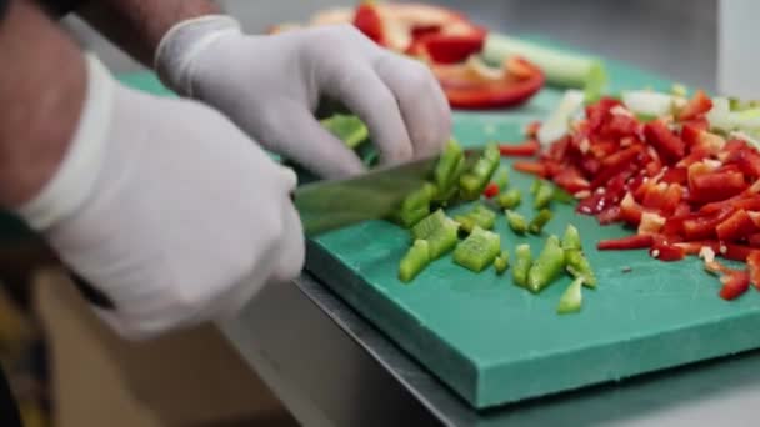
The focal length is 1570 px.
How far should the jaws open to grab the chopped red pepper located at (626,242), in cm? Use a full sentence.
To fit around the chopped red pepper located at (626,242), the fingers should spread 0.6 cm.

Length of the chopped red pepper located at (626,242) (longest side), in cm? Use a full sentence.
The object referred to as the chopped red pepper located at (626,242) is roughly 2.9 cm long.

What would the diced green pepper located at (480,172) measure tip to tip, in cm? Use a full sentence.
The longest visible dimension of the diced green pepper located at (480,172) is 3.3 cm.

